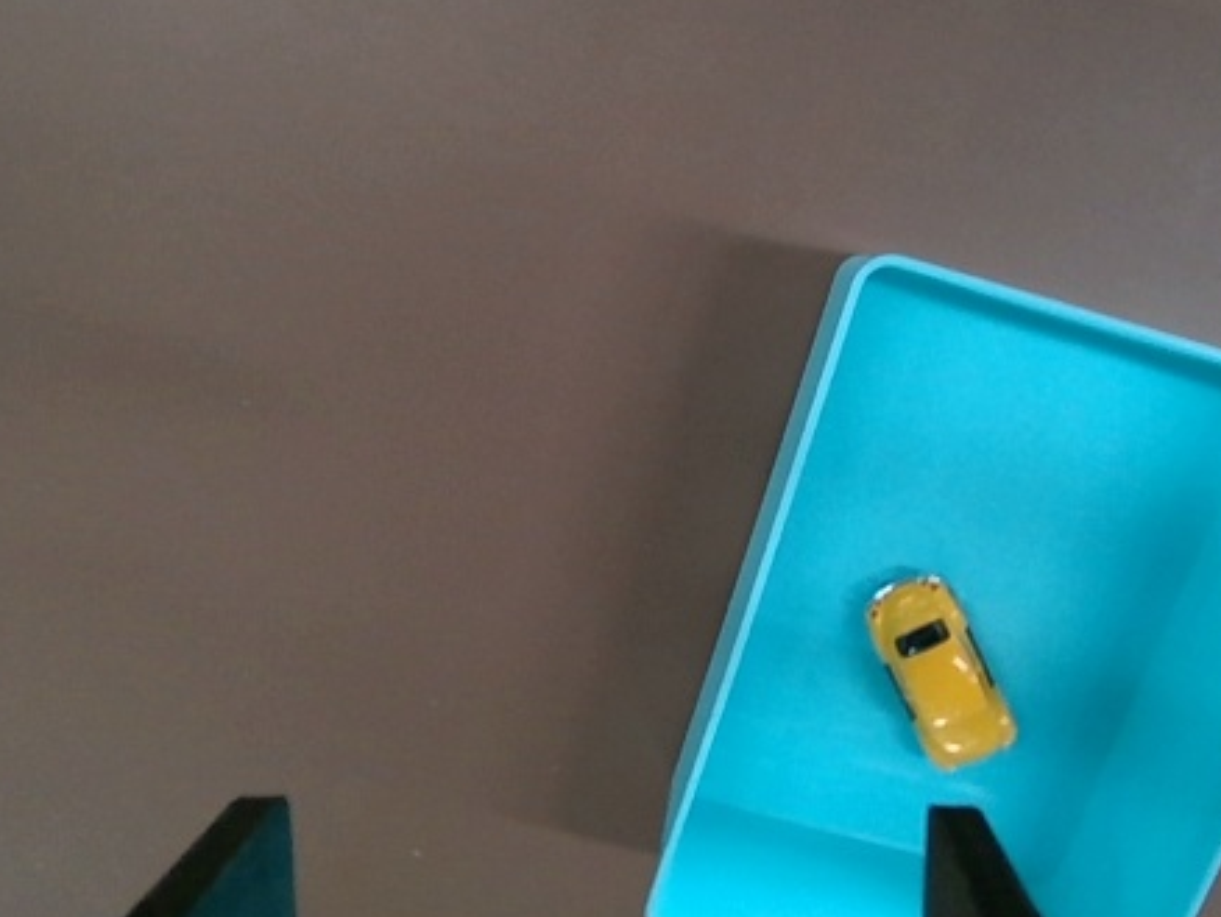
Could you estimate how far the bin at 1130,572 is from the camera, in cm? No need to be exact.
Approximately 55 cm.
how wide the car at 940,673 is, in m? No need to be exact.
Approximately 0.04 m.
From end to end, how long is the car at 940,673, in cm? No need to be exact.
Approximately 10 cm.
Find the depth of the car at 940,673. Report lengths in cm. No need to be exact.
Approximately 53 cm.
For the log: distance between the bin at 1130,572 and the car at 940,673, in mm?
Approximately 115 mm.
